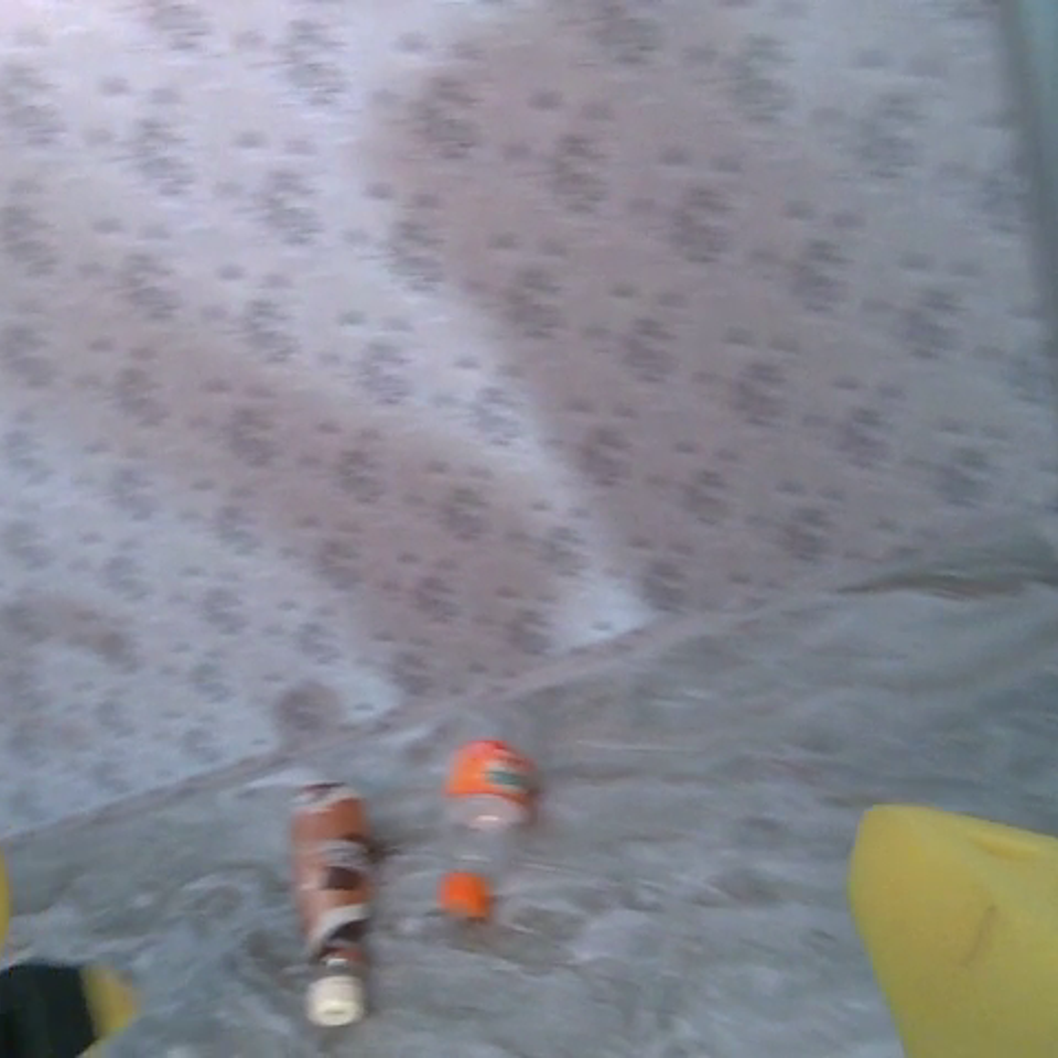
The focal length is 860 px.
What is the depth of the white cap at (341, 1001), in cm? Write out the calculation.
Real size ≈ 3.7 cm
Opposite edges: (307, 1001), (364, 1001)
Size in the image = 364 - 307 = 57 px
Distance = focal length · real size / size in the image = 860 · 3.7 / 57 = 55.8 cm
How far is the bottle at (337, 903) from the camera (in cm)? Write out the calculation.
Real size ≈ 5.0 cm
Opposite edges: (297, 906), (370, 902)
Size in the image = √((370 - 297)² + (906 - 902)²) = 73 px
Distance = focal length · real size / size in the image = 860 · 5.0 / 73 = 58.9 cm
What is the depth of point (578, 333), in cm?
59.2
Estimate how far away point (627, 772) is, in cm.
60.9
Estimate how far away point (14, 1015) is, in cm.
41.0
